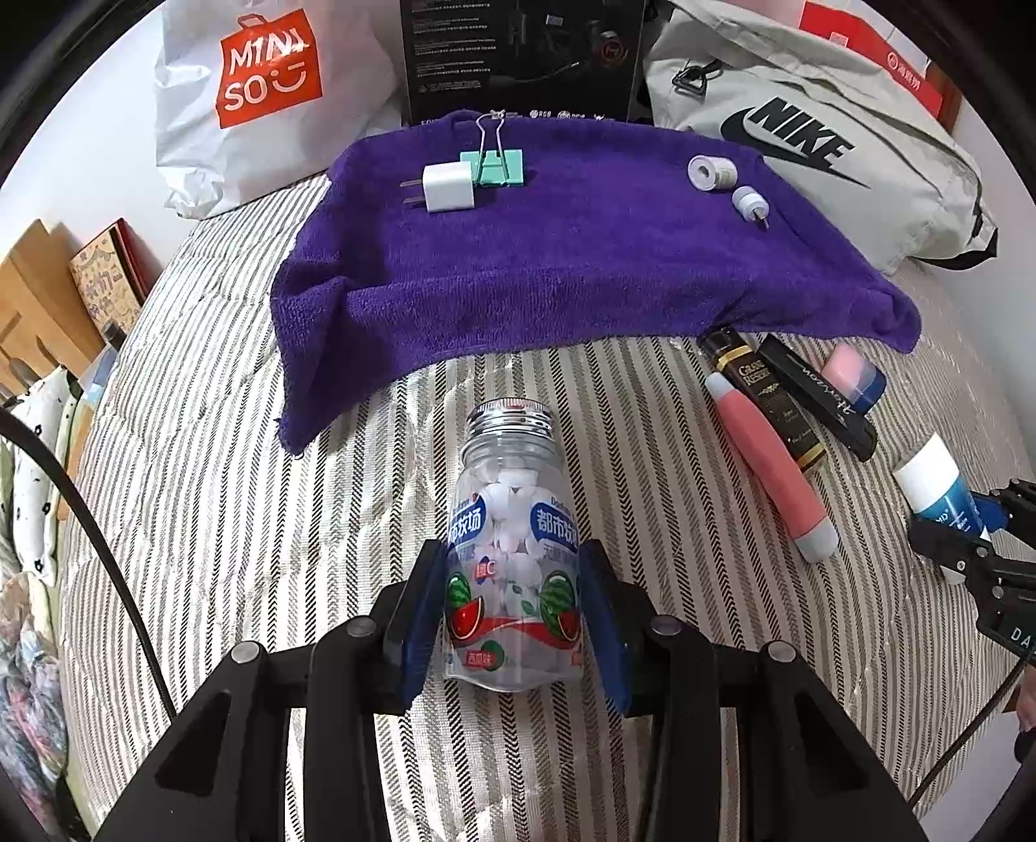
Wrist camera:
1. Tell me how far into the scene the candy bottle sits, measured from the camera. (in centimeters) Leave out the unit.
9.1
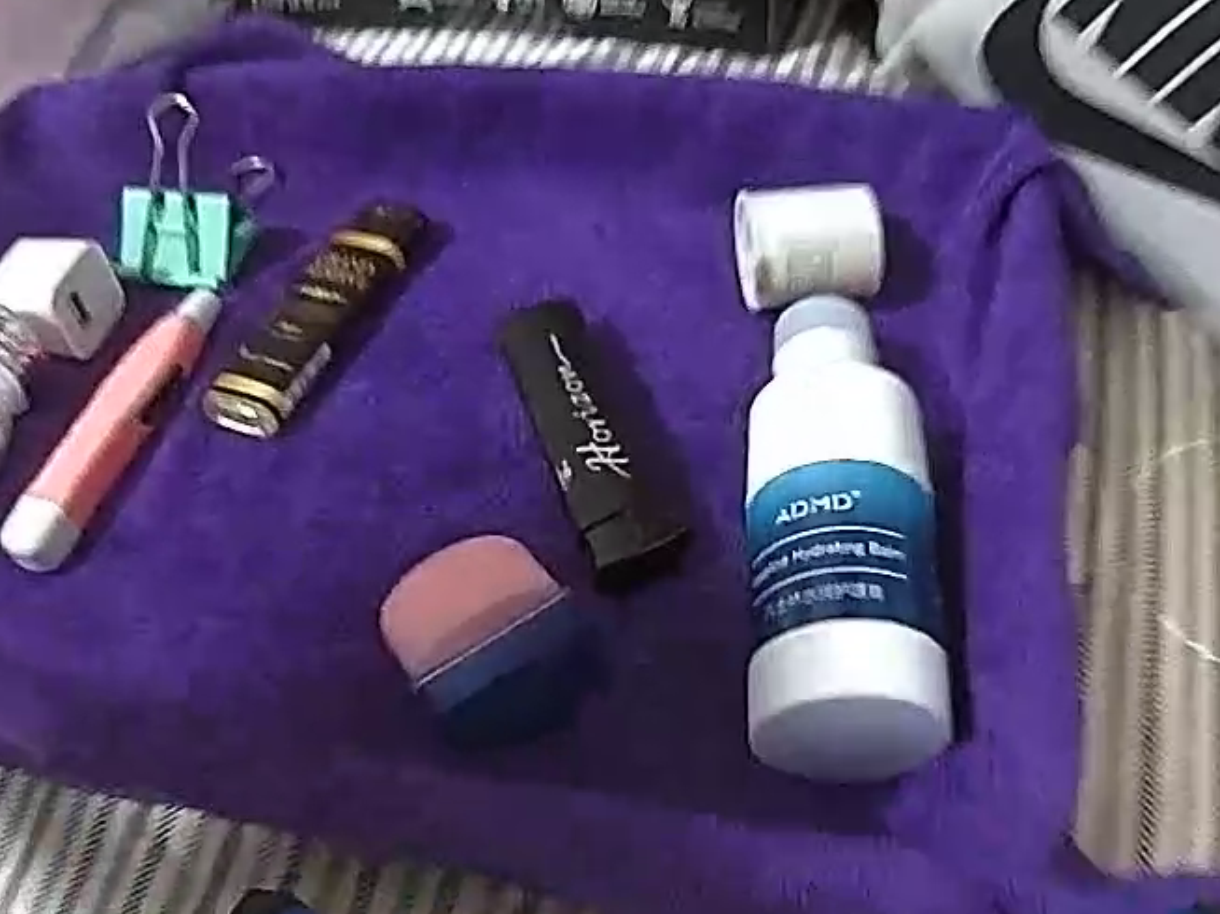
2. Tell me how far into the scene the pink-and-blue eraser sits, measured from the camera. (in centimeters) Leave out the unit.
21.0
